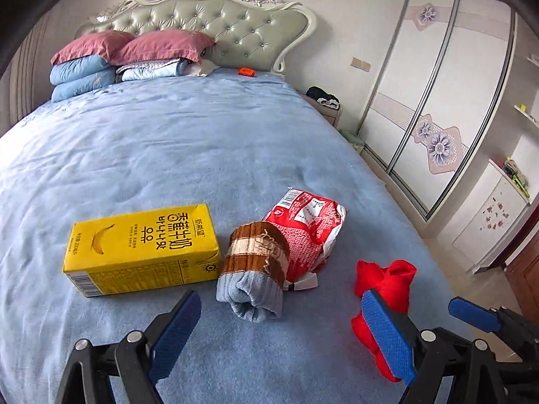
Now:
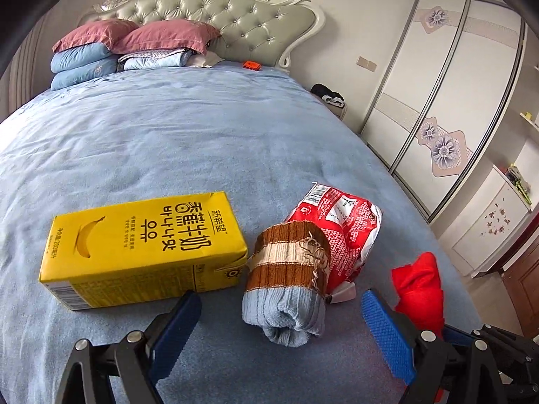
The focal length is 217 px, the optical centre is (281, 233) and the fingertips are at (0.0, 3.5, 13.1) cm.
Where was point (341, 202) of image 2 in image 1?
[311, 204]
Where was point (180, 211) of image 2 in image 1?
[171, 220]
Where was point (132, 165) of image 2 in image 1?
[133, 178]
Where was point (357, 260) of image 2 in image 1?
[320, 254]
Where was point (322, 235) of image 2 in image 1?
[276, 231]
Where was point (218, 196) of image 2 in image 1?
[201, 207]
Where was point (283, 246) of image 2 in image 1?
[245, 241]
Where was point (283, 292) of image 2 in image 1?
[243, 275]
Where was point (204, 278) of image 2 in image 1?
[188, 271]
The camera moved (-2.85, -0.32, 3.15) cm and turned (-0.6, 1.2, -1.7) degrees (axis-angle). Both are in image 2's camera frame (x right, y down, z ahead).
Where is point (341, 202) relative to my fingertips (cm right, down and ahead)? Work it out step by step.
Match in image 1: (311, 204)
Lens distortion: small
Without the rotation = (311, 204) rotated by (0.6, -1.2, 1.7) degrees = (307, 203)
Shift in x = 307 - 341 = -34 px
Pixels from centre = 307 - 281 = 26 px
Depth = (focal length · move right - pixels from centre · move ahead) / shift = (217 · (-2.85) - 26 · 3.15) / (-34) = (-618.45 - 81.9) / (-34) = -700.35 / (-34) = 20.6 cm
Right of the camera ≈ 5.8 cm
Down from the camera ≈ -3.1 cm
Offset = (right, down, depth) - fingertips = (5.8, -3.1, 20.6) - (0.0, 3.5, 13.1) = (5.8, -6.6, 7.5) cm
Would the fingertips close on that exact spot? no
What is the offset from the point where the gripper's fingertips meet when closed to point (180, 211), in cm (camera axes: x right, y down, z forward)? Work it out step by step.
Match in image 1: (171, 220)
Lens distortion: too large to triangulate
Depth ≈ 11.2 cm
Right of the camera ≈ -5.7 cm
Down from the camera ≈ -1.2 cm
Offset = (right, down, depth) - fingertips = (-5.7, -1.2, 11.2) - (0.0, 3.5, 13.1) = (-5.7, -4.7, -1.9) cm
Would the fingertips close on that exact spot? no
